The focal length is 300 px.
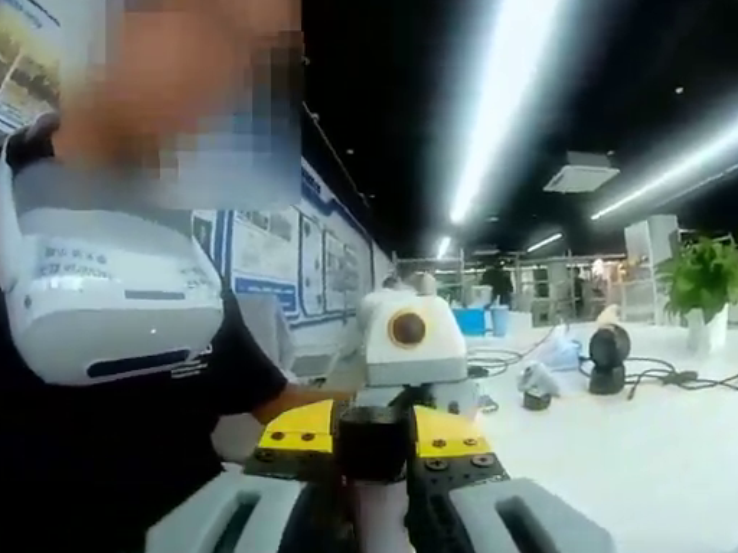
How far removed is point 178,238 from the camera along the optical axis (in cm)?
15.9

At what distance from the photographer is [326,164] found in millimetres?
3379

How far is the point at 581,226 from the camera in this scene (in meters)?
4.206

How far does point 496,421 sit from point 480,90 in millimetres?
2511

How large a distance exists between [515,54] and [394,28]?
82.7 cm

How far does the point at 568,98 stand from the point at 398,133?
1757 mm

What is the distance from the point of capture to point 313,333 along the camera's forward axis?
309.6 cm

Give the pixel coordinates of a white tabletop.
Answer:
(660, 438)

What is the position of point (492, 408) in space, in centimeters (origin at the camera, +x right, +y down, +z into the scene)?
(21.8, 24.2, 48.3)

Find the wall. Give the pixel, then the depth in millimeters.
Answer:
(284, 258), 2487 millimeters

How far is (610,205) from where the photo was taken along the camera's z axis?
3518mm

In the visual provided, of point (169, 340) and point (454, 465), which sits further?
point (169, 340)

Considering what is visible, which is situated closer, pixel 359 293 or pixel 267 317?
pixel 267 317

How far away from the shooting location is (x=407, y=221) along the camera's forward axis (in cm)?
546.0

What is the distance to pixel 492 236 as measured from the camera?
5.031 m

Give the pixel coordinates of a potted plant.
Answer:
[705,282]

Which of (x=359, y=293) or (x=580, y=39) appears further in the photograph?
(x=359, y=293)

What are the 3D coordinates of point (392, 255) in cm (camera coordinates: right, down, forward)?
(45.9, -40.2, 586.4)

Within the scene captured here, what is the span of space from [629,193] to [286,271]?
469.8 centimetres

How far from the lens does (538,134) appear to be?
2.644 metres
